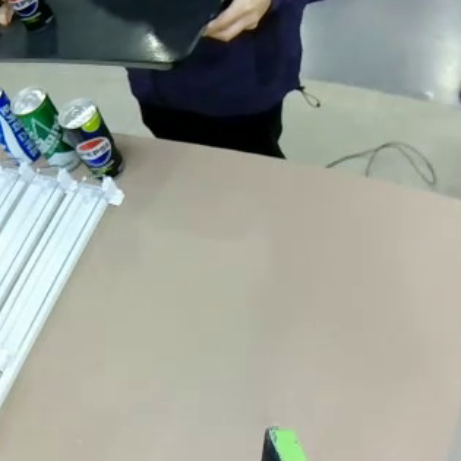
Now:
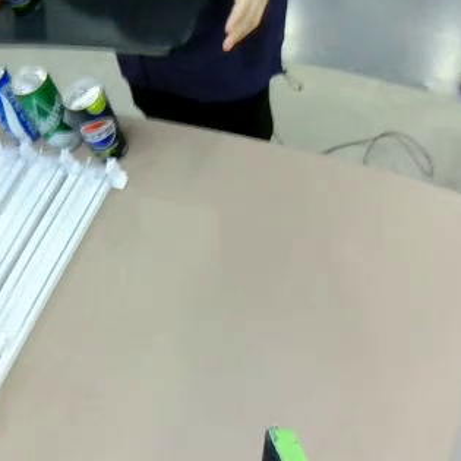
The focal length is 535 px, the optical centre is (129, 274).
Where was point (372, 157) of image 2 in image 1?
[374, 168]
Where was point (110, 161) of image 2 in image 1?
[106, 179]
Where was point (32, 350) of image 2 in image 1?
[34, 366]
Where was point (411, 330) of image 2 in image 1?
[408, 336]
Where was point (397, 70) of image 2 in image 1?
[397, 80]
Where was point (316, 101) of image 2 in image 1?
[318, 114]
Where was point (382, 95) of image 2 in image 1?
[383, 106]
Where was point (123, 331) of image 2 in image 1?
[122, 346]
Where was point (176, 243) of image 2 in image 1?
[173, 258]
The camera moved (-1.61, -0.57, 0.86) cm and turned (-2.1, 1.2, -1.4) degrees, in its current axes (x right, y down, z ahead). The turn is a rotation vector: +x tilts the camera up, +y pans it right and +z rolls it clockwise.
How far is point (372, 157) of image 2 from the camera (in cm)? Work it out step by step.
Same point in image 1: (374, 168)
Lens distortion: too large to triangulate
Depth by eye ≈ 159.4 cm
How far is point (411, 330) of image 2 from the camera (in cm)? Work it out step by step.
Same point in image 1: (408, 336)
Lens distortion: too large to triangulate
Depth by eye ≈ 50.4 cm
